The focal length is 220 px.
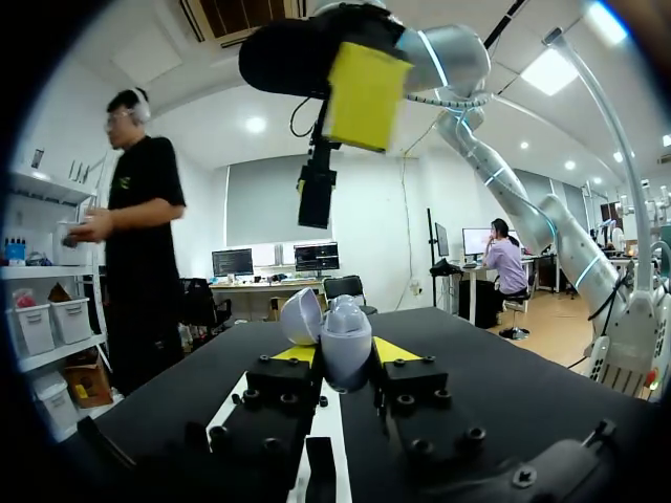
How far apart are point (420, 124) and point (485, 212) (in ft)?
5.681

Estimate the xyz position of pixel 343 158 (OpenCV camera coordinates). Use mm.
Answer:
(-32, -1402, 2983)

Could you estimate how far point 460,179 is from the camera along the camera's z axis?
9.441 ft

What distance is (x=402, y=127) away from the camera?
89.68 inches

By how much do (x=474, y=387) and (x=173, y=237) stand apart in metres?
2.842

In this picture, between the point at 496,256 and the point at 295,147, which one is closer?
the point at 496,256

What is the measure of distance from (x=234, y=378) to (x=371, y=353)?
333mm

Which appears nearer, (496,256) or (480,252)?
(496,256)

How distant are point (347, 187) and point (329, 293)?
1.836 m

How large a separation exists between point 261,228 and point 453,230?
268.4cm

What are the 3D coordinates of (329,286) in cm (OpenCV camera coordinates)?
(-11.9, 23.3, 165.0)

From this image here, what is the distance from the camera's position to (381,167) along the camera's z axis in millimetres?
3010

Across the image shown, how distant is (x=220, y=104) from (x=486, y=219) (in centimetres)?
377.6

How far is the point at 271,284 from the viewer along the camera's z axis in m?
2.230

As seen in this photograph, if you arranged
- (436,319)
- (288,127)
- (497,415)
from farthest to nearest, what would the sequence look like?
1. (288,127)
2. (436,319)
3. (497,415)

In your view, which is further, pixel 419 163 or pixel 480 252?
pixel 419 163

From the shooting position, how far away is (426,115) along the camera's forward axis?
1990mm

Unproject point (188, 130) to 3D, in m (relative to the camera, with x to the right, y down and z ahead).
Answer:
(-1.736, -1.382, 1.677)

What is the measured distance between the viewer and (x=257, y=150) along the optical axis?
258.2 cm

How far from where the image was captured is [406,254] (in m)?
2.988

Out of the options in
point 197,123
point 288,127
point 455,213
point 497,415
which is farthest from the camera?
point 455,213

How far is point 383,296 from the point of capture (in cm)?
294.8

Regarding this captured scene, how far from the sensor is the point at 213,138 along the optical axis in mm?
2016
